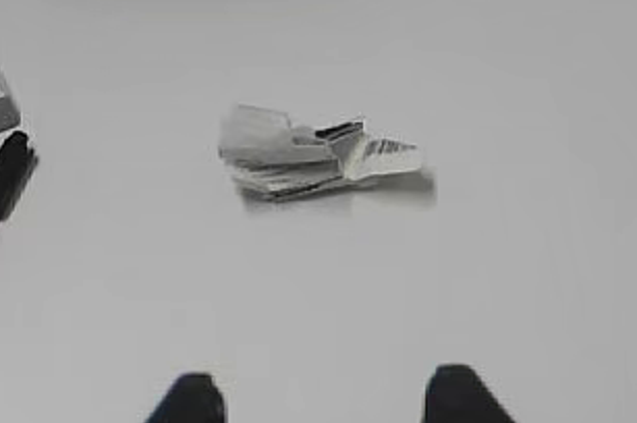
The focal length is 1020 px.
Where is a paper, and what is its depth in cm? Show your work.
Location: (279, 158)
Opposite edges: (218, 146), (412, 173)
Size in the image = √((412 - 218)² + (173 - 146)²) = 196 px
Actual size ≈ 8.1 cm
Distance = focal length × actual size / size in the image = 1020 × 8.1 / 196 = 42.2 cm
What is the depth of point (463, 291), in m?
0.394
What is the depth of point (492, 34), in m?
0.485
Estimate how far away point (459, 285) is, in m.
0.395
